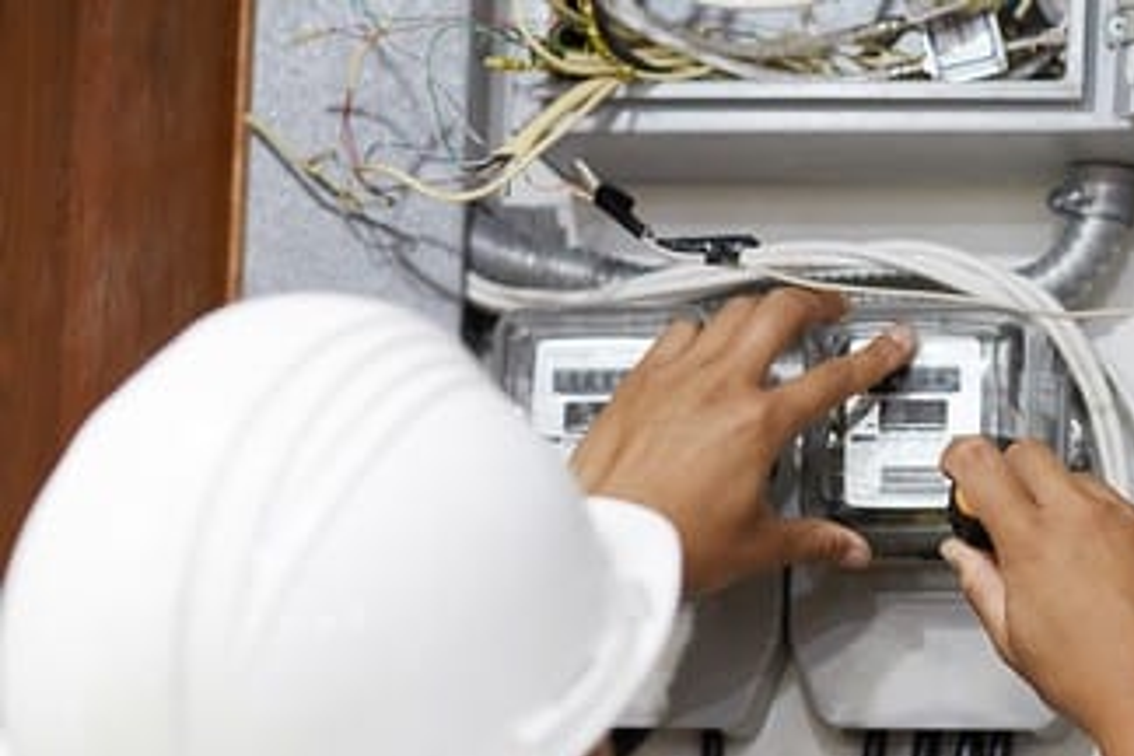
In this picture, how far from the camera is the flexible metal conduit at 1058,267?
(A) 184 cm
(B) 99 cm
(A)
How far is the yellow wire at 512,148 from where the picture was taken?
(A) 184 cm
(B) 337 cm
(C) 101 cm
(A)
Find the distance between the white electrical cable at 925,264 and the camera.
(A) 357 cm
(B) 184 cm
(B)
